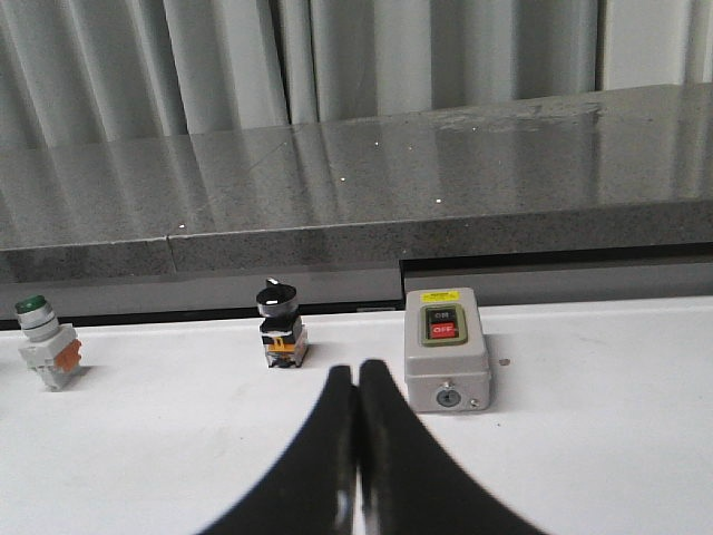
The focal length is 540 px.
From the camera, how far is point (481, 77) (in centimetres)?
93.2

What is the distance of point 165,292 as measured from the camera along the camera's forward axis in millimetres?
547

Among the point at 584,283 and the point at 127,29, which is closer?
the point at 584,283

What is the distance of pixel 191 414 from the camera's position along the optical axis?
0.421 m

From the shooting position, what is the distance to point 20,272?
56.1 cm

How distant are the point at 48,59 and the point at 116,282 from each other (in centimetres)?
62.9

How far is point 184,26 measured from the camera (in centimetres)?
92.9

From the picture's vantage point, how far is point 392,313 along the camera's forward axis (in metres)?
0.526

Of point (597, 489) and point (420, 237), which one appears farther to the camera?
point (420, 237)

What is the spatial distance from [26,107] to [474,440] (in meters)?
1.029

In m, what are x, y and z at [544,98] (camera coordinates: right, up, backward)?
(0.314, 0.269, -0.940)

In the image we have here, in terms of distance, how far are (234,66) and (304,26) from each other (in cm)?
13.8

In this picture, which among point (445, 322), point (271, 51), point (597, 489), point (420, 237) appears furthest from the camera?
point (271, 51)

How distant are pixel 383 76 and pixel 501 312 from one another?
0.557m

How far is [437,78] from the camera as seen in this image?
91.7 cm

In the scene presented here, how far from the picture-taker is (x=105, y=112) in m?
0.984

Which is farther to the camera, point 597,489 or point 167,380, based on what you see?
point 167,380

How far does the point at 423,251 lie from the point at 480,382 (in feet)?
0.506

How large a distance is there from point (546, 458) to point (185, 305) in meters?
0.370

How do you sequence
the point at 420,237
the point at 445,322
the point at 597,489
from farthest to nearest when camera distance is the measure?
the point at 420,237
the point at 445,322
the point at 597,489

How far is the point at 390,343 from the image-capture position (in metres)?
0.477

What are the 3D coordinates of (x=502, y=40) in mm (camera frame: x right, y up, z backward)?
(231, 349, -891)

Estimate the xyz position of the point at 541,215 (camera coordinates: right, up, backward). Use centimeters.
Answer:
(15.3, 3.4, -46.3)
